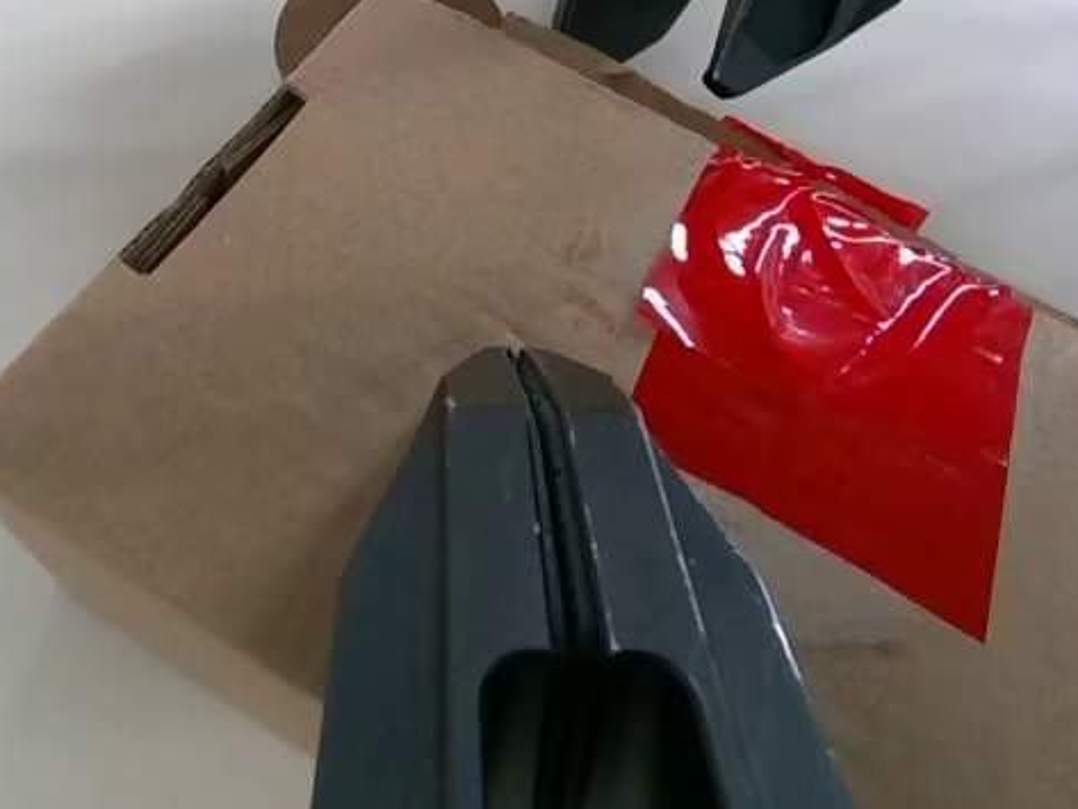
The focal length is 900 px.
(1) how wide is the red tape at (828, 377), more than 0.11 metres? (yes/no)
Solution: No
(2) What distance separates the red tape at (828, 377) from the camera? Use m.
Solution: About 0.106 metres
